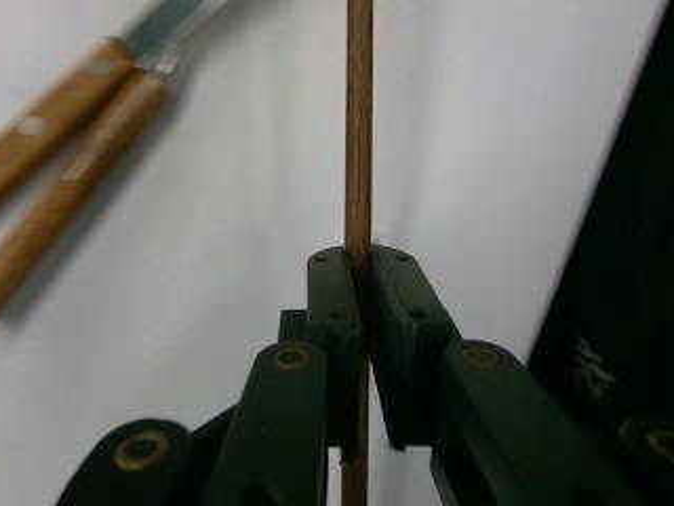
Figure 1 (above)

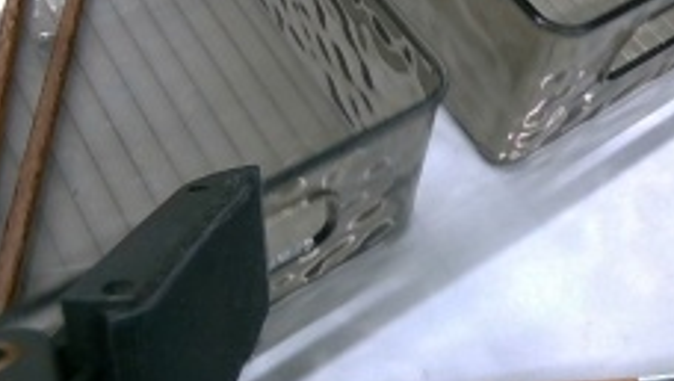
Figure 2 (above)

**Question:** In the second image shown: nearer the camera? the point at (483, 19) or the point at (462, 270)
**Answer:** Between the point at (483, 19) and the point at (462, 270), the one more in the foreground is the point at (483, 19).

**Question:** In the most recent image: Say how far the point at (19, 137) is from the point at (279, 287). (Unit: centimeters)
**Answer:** The distance separating the point at (19, 137) and the point at (279, 287) is roughly 10.7 cm.

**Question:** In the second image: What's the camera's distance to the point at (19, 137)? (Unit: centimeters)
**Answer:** The camera is separated from the point at (19, 137) by 23.3 cm.

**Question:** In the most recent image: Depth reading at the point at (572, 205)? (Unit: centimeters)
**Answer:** The point at (572, 205) lies at roughly 22.0 cm from the camera.

